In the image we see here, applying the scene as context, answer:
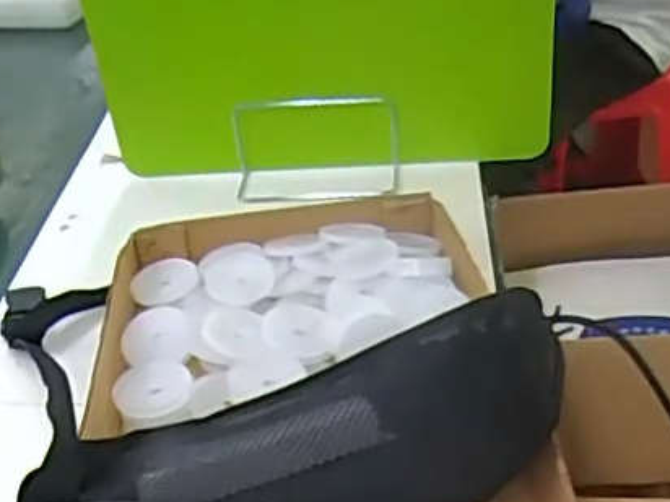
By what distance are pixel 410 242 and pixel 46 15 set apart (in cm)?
72.8

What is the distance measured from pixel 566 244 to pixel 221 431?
3.435ft

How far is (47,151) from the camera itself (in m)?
0.987

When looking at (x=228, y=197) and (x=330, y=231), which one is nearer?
(x=330, y=231)

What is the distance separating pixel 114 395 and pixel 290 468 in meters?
0.161

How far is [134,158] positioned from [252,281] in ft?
0.889

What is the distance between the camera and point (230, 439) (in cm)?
51.4

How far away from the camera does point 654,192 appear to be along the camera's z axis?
1.430 metres

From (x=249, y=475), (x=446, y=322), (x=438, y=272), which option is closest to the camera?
(x=249, y=475)

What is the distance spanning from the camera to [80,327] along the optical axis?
690mm

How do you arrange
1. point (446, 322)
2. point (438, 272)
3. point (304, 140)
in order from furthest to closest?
1. point (304, 140)
2. point (438, 272)
3. point (446, 322)

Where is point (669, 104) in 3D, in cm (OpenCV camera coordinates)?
(55.5, -24.3, 157.3)

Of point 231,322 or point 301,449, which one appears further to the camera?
point 231,322

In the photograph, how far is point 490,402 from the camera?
536 millimetres

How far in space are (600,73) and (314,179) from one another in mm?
800

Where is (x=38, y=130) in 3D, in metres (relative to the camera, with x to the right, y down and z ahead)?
(-0.326, -0.132, 1.043)

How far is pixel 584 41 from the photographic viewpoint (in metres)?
1.462

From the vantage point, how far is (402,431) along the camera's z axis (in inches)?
20.97

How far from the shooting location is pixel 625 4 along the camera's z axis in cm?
143.4

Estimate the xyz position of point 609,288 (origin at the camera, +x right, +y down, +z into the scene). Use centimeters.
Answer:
(43.4, 5.9, 149.9)

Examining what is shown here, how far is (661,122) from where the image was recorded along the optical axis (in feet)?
5.266

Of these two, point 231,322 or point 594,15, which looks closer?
point 231,322

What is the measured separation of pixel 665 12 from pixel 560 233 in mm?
371
